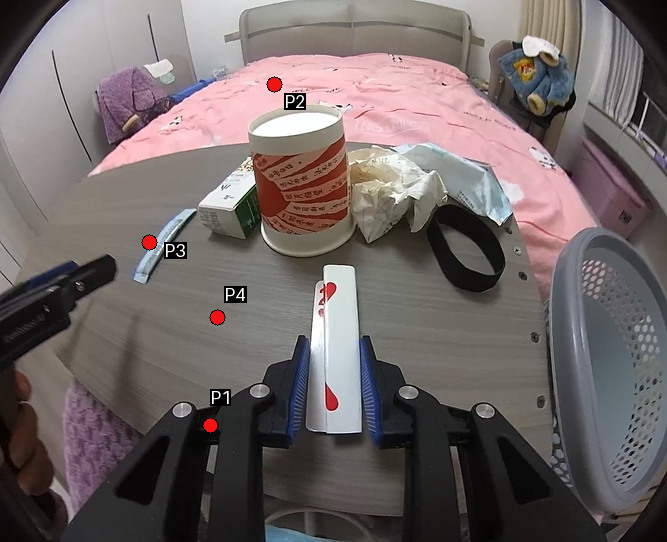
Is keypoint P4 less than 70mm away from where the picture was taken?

no

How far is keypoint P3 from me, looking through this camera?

186mm

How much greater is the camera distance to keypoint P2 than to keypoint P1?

701mm

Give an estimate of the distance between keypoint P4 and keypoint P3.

118mm

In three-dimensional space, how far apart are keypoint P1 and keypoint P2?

1080mm

